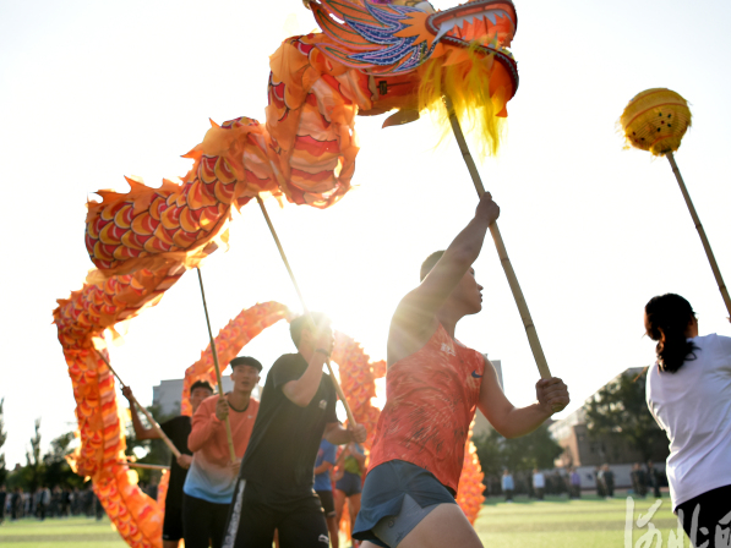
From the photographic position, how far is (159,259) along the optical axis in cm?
446

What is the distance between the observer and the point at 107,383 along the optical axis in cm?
648

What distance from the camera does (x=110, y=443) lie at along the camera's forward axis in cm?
655

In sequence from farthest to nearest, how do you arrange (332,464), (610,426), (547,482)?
(610,426), (547,482), (332,464)

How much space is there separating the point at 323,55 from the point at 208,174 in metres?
1.17

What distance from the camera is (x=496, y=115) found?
2.62m

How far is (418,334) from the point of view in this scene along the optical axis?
7.07ft

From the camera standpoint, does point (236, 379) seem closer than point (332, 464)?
Yes

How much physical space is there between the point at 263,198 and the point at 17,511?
31.2 metres

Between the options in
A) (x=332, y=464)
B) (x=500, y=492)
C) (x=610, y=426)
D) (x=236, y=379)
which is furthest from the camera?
(x=610, y=426)

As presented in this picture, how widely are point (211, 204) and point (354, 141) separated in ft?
3.67

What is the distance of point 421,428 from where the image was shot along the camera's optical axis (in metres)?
2.03

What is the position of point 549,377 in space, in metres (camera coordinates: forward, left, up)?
(2.21, -0.64, -0.36)

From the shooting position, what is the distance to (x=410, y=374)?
211cm

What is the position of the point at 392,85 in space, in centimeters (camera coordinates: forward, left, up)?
(283, -12, 85)

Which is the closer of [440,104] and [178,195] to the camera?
[440,104]

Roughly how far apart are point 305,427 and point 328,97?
6.27 ft

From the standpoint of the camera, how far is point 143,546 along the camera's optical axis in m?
6.19

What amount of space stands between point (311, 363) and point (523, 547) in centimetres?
599

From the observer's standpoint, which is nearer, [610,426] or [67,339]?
[67,339]

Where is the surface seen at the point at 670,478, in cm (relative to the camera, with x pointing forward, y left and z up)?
(270, -128, -86)

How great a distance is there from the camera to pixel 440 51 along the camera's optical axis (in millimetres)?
2642

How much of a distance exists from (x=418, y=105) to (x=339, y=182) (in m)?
0.78
